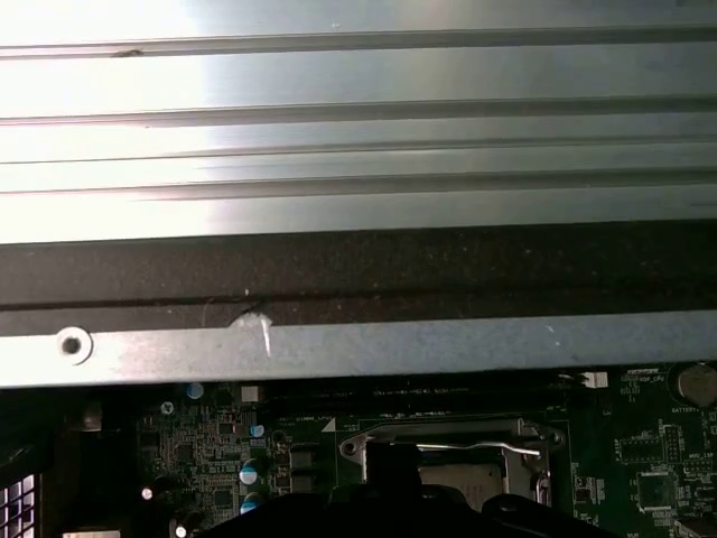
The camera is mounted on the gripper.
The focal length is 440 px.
The Euclidean distance from the metal wall at (359,349) to the socket at (448,454) measures 0.162 meters.
The photo places the metal wall at (359,349) at a depth of 0.056 meters.
The 3D distance between point (582,454) and point (396,325) comes to 0.191 meters.
From point (484,315) to point (642,385) it is 0.194 meters.
From the camera's viewpoint, the closer of point (328,207) and the socket at (448,454) is the socket at (448,454).
From where the picture was taken, point (484,315) is about 0.057 meters away.
